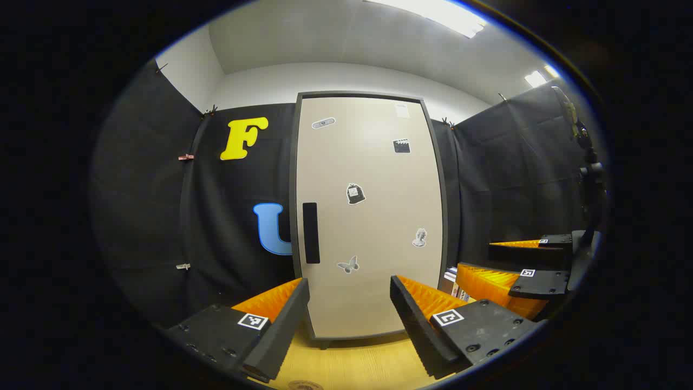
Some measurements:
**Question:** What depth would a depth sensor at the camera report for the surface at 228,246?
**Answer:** 77.8 centimetres.

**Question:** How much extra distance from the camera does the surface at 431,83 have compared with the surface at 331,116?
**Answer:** 102.7 centimetres.

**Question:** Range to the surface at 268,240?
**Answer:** 82.2 centimetres.

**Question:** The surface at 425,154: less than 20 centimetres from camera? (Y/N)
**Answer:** N.

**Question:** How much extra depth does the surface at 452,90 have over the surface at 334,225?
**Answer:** 112.0 centimetres.

